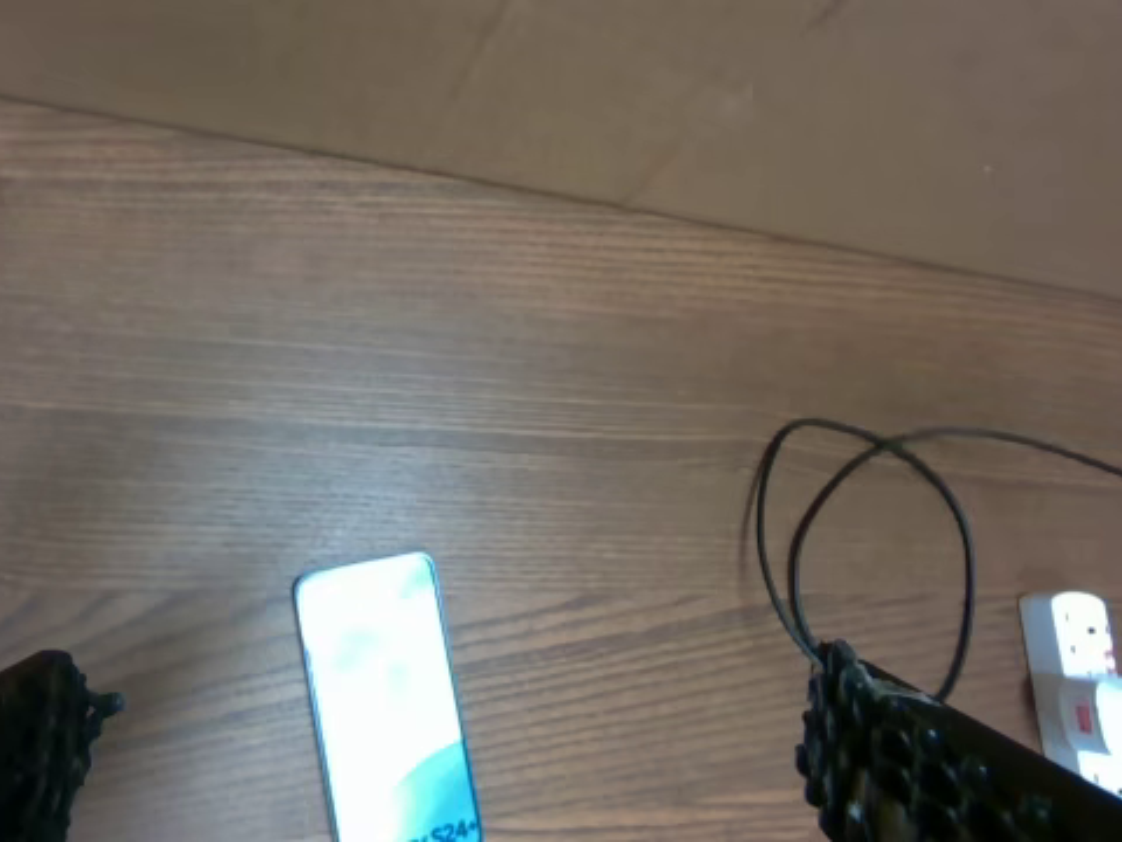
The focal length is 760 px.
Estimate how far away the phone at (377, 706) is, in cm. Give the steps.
Physical size ≈ 7.3 cm
Edges: (315, 717), (454, 694)
Size in the image = √((454 − 315)² + (717 − 694)²) = 141 px
Distance from the camera = focal length × physical size ÷ size in the image = 760 × 7.3 ÷ 141 = 39.3 cm
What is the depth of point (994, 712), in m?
0.537
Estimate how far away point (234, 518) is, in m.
0.396
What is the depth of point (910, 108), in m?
0.416
